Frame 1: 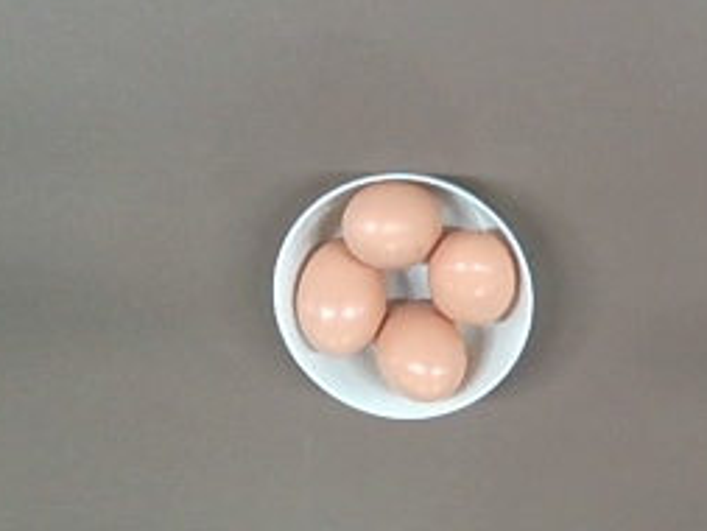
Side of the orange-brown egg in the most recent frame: right.
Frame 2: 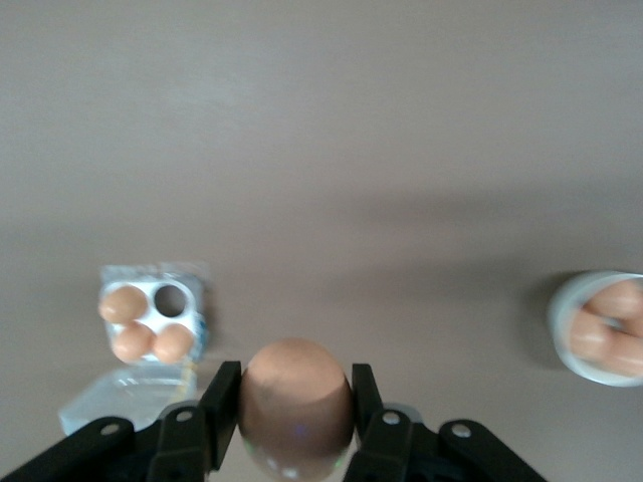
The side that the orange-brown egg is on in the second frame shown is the left.
